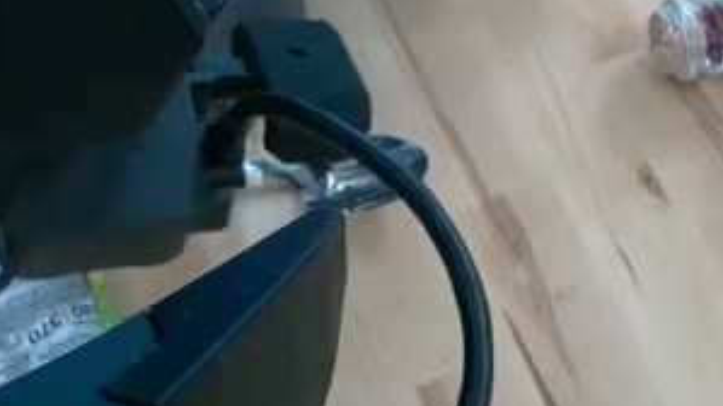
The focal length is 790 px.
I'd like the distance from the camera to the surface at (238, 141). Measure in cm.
21.8
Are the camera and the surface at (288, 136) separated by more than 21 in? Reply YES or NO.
NO
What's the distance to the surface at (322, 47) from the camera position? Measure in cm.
28.4
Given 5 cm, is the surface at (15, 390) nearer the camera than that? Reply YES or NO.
NO
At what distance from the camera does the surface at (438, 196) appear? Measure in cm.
34.9
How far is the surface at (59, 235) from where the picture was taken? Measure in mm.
197
